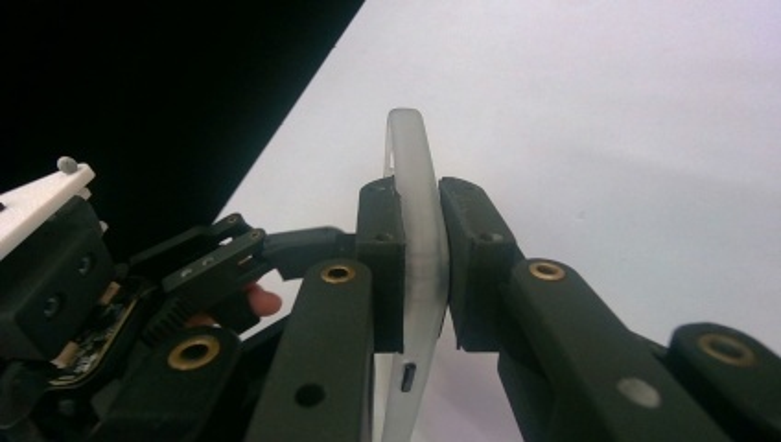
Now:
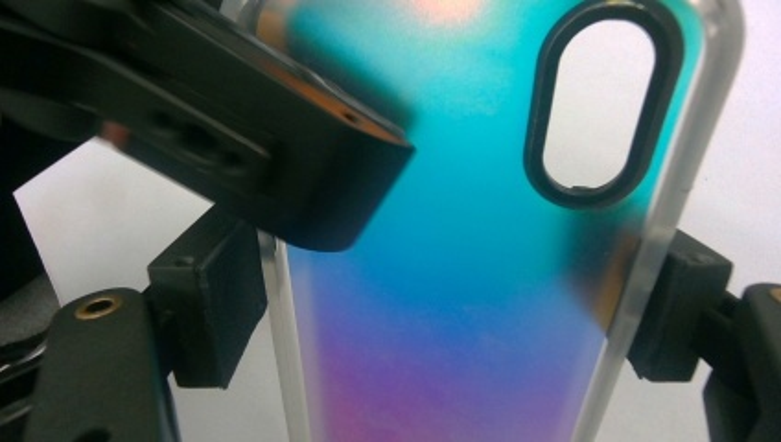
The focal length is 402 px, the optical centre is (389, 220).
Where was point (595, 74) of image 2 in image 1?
[553, 52]
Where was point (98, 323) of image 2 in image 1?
on the gripper
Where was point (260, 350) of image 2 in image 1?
hidden
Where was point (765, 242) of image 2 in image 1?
[717, 171]
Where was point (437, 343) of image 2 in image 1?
hidden
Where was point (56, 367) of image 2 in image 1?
on the gripper
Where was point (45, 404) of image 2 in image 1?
on the gripper
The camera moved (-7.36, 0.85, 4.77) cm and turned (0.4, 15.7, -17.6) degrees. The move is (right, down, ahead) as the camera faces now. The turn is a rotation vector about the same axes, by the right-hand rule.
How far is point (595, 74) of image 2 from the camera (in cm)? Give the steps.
Match in image 1: (553, 52)
Lens distortion: small
With the camera's turn undone = (553, 52) rotated by (-0.4, -15.7, 17.6) degrees = (474, 105)
Disparity in x = 474 - 595 = -121 px
Pixels from centre = 474 - 389 = 85 px
Depth = (focal length * move right - pixels from centre * move ahead) / disparity = (402 * (-7.36) - 85 * 4.77) / (-121) = (-2958.72 - 405.45) / (-121) = -3364.17 / (-121) = 27.8 cm
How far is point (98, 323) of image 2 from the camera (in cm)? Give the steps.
Match in image 1: it moves with the camera, so can't triangulate
Depth ≈ 6.5 cm
